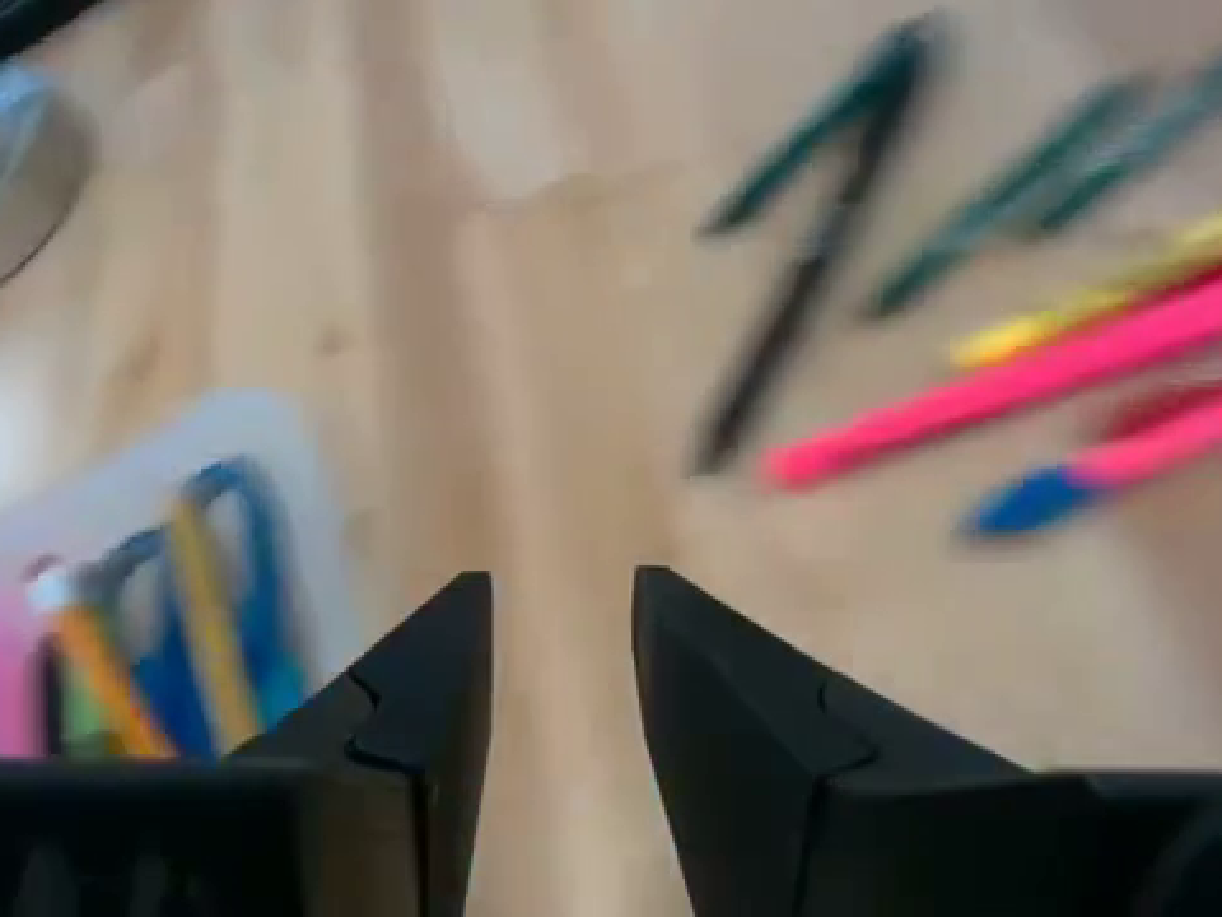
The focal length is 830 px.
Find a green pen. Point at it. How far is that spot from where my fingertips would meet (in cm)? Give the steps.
Where the fingertips would meet: at (568, 611), depth ≈ 11.0 cm
Green pen: at (1111, 100), depth ≈ 20.8 cm
Ahead = object depth - fingertip depth = 20.8 - 11.0 = 9.8 cm
Right of the fingertips ≈ 14.7 cm
Down from the fingertips ≈ -11.2 cm
Total distance = √(ahead² + right² + down²) = √(9.8² + 14.7² + (-11.2)²) = 20.9 cm
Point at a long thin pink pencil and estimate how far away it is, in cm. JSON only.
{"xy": [1218, 309], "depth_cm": 17.3}
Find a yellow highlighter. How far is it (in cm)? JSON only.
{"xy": [1078, 314], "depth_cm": 18.6}
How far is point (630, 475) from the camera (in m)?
0.223
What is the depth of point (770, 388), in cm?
21.3
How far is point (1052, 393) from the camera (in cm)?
18.4
